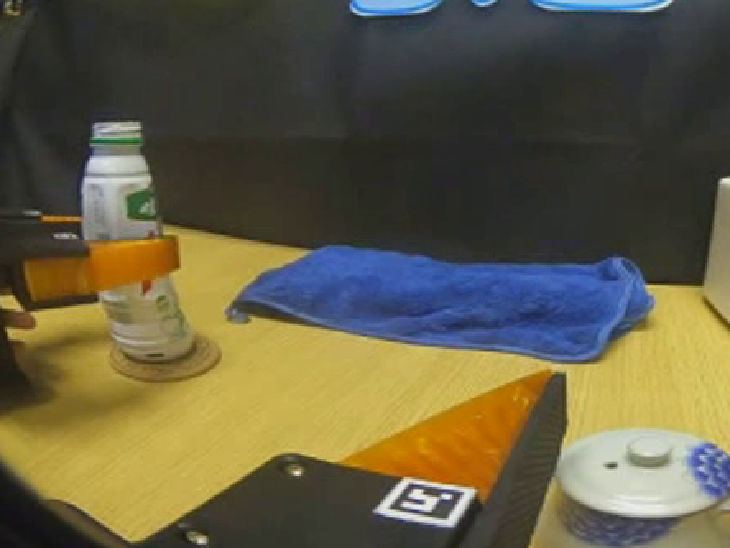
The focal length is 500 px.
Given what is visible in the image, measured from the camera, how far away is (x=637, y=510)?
118 mm

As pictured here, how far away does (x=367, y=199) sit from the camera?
58.1 centimetres

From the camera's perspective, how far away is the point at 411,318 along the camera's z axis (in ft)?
1.314

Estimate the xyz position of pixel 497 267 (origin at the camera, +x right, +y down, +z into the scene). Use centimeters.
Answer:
(12.5, -0.7, 45.2)

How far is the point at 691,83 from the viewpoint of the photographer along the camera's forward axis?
0.373 m

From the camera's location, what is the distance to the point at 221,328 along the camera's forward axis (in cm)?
41.4

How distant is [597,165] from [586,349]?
230 millimetres

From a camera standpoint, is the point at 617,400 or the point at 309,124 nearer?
the point at 617,400

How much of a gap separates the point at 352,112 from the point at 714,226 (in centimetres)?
42.3

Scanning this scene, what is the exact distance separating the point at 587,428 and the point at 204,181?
2.156 ft

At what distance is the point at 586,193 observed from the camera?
46.0 centimetres

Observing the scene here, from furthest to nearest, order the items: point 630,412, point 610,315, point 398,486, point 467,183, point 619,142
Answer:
point 467,183 → point 619,142 → point 610,315 → point 630,412 → point 398,486

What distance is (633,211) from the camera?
1.459 ft

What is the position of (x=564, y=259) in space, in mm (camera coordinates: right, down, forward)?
(213, -18, 498)

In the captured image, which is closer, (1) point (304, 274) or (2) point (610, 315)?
(2) point (610, 315)

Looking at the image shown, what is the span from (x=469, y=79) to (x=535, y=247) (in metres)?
0.214

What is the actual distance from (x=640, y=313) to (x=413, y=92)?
13.64 inches

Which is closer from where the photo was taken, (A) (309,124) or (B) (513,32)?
(B) (513,32)

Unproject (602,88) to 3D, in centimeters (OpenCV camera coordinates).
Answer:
(22.3, -20.9, 41.6)

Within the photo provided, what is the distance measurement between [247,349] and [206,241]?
40.9cm

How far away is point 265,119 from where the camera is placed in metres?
0.620

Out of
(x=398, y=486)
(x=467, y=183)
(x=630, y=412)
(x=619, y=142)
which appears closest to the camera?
(x=398, y=486)

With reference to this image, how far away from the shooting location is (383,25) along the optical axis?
0.499 m
